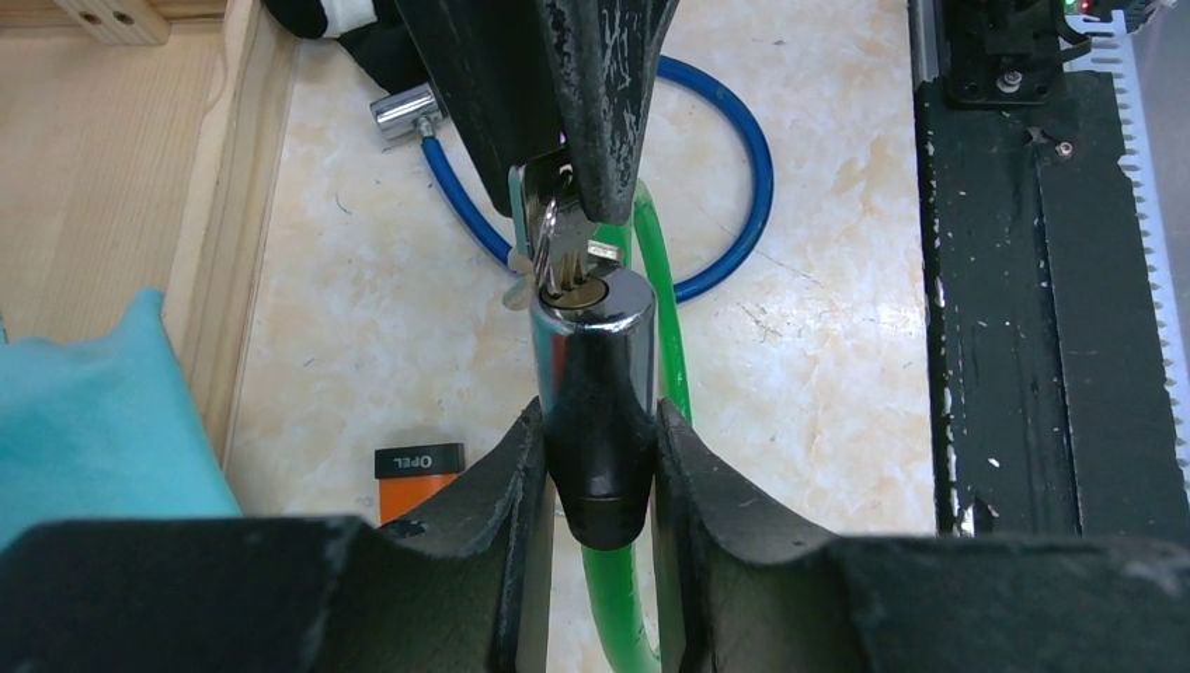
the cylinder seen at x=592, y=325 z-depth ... 9.2 cm
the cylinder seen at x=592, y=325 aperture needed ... 2.0 cm
